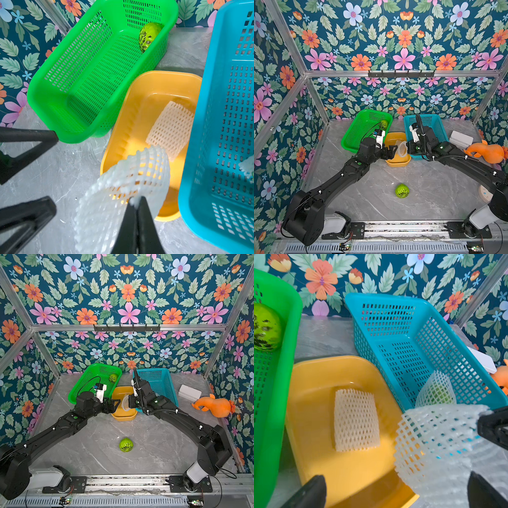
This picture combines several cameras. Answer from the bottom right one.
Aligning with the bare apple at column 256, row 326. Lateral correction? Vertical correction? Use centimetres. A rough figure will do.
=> 23 to the left, then 5 up
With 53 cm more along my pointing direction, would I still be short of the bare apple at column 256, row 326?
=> No.
